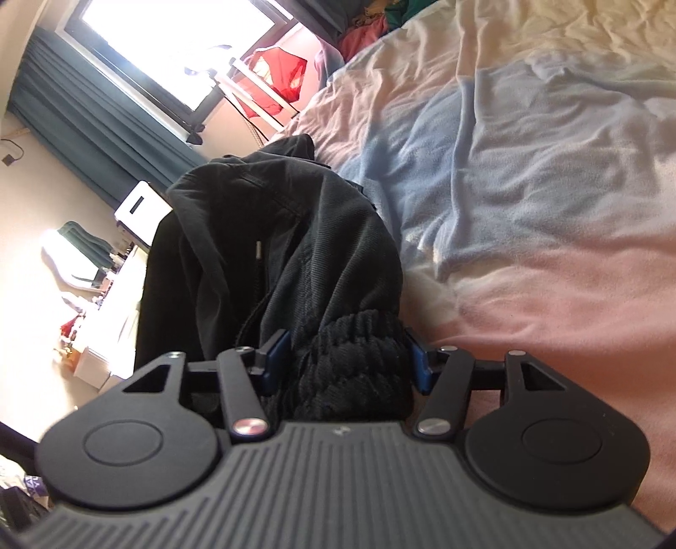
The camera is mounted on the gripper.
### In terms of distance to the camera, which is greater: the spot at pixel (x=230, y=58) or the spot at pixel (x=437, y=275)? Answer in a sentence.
That would be the spot at pixel (x=230, y=58).

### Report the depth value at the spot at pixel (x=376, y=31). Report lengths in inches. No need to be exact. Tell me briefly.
Around 42 inches.

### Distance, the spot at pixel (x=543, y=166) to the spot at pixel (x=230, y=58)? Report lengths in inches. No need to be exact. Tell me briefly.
~55 inches

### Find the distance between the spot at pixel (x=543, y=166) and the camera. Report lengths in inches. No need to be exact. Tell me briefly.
7 inches, roughly.

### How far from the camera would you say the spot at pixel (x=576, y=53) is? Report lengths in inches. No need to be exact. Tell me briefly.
Estimated at 8 inches.

